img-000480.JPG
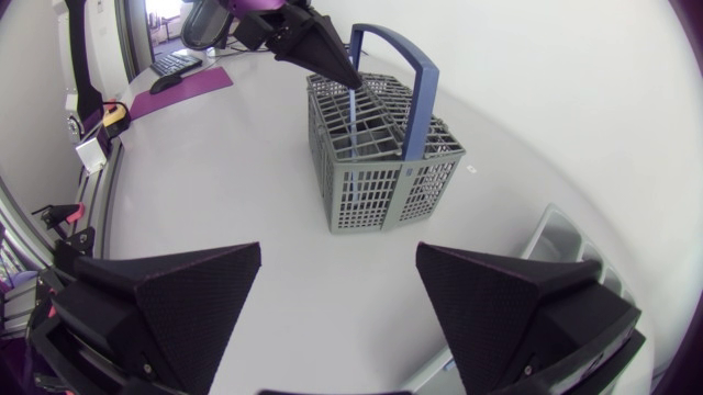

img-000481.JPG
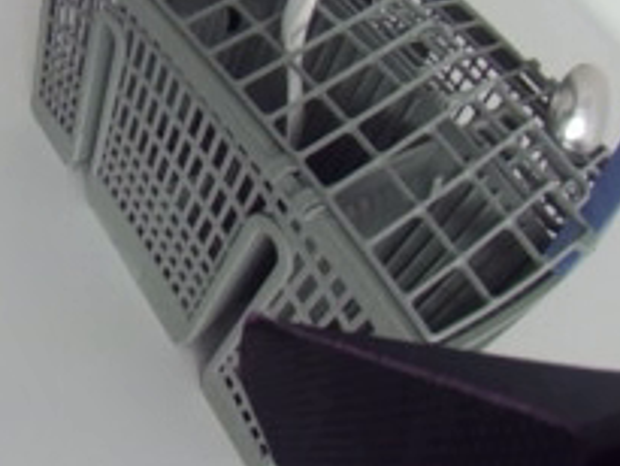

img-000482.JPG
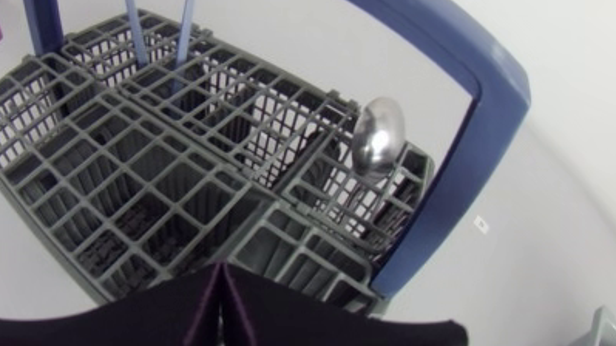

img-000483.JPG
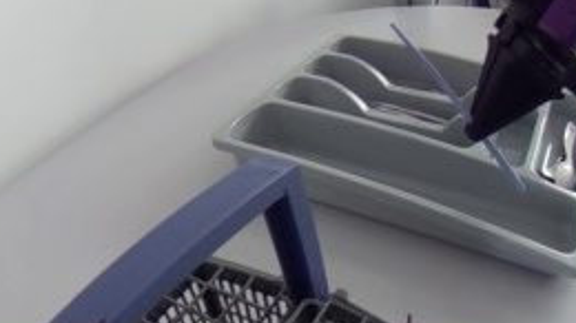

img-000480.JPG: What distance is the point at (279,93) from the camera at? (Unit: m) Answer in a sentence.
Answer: In camera coordinates, the point at (279,93) has a depth of 0.592 metres.
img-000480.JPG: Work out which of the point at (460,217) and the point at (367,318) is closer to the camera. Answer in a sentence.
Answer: In the comparison between the point at (460,217) and the point at (367,318), the closer to the camera is the point at (367,318).
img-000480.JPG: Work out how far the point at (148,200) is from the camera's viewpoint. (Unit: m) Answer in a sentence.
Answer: The depth of the point at (148,200) is 0.316 metres.
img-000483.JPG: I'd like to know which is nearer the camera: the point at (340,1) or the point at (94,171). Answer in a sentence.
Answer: In the comparison between the point at (340,1) and the point at (94,171), the closer to the camera is the point at (94,171).
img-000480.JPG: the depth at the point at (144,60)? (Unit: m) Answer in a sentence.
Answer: The range from the camera to the point at (144,60) is 2.896 metres.
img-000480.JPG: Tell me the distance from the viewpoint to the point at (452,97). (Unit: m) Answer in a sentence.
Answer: The camera sees the point at (452,97) at a depth of 0.678 metres.
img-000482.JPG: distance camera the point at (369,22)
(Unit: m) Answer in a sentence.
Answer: The camera sees the point at (369,22) at a depth of 0.543 metres.
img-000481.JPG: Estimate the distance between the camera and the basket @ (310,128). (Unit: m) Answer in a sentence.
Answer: From where the picture was taken, the basket @ (310,128) is about 0.200 metres away.
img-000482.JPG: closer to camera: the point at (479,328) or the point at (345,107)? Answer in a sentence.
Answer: The point at (479,328) and the point at (345,107) differ in depth, and the closer of them is the point at (345,107).
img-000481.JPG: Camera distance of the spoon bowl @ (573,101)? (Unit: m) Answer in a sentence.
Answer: Looking through the camera, the spoon bowl @ (573,101) is about 0.236 metres away.
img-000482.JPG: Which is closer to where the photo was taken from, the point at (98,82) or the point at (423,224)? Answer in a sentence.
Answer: When the point at (98,82) and the point at (423,224) are compared by distance to the camera, the closer is the point at (423,224).
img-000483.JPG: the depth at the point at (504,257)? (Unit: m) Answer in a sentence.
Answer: The distance from the camera to the point at (504,257) comes out to 0.385 metres.
